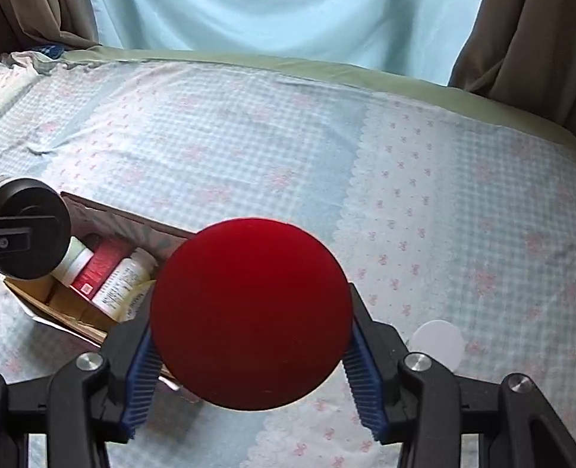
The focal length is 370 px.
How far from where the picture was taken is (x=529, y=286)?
1.489 feet

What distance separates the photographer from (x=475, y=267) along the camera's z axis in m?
0.482

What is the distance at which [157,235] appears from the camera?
17.94 inches

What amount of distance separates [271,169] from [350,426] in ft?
1.359

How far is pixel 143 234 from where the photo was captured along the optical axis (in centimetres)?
47.5

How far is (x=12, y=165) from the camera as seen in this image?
67.0cm

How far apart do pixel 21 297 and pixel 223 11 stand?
0.956 metres

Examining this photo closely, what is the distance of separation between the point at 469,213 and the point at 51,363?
67.5 cm

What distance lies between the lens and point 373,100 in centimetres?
67.6

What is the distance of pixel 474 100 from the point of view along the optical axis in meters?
0.674

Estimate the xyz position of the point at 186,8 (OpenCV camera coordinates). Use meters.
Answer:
(-0.311, -0.714, 0.961)

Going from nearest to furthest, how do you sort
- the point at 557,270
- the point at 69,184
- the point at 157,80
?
the point at 557,270
the point at 69,184
the point at 157,80

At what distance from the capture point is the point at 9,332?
0.451 meters

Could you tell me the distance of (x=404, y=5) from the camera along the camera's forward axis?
76.7cm

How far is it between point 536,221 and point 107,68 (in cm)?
105.9

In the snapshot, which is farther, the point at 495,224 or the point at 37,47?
the point at 37,47

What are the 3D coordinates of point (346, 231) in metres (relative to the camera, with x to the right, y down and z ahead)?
(0.085, -0.003, 0.531)

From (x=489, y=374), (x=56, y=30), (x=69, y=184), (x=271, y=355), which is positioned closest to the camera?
(x=271, y=355)

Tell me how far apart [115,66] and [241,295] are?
3.257ft

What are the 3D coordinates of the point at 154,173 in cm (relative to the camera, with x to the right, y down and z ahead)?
(-24.0, -10.7, 61.8)

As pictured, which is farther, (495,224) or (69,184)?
(69,184)

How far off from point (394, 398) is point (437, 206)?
1.712 feet

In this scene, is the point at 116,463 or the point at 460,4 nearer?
the point at 116,463
